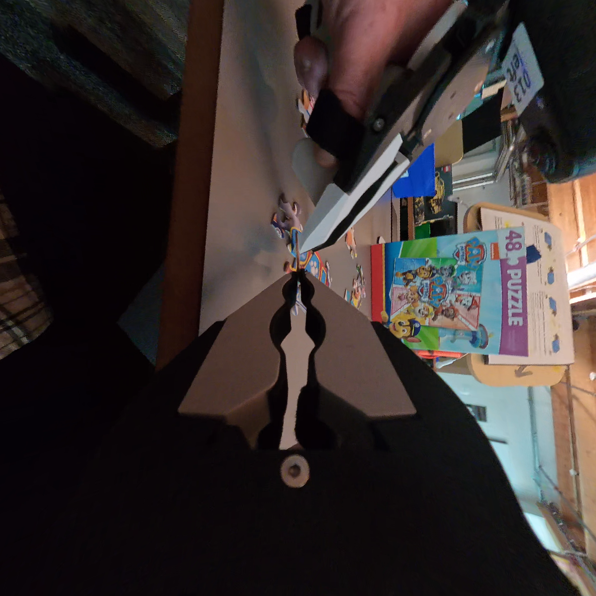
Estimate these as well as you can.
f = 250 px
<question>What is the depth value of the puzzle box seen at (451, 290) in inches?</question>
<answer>roughly 15.2 inches</answer>
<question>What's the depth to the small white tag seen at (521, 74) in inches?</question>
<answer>roughly 5.0 inches</answer>
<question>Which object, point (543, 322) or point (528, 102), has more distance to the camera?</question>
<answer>point (543, 322)</answer>
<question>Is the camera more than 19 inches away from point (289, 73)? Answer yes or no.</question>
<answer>no</answer>
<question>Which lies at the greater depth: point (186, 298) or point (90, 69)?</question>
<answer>point (90, 69)</answer>
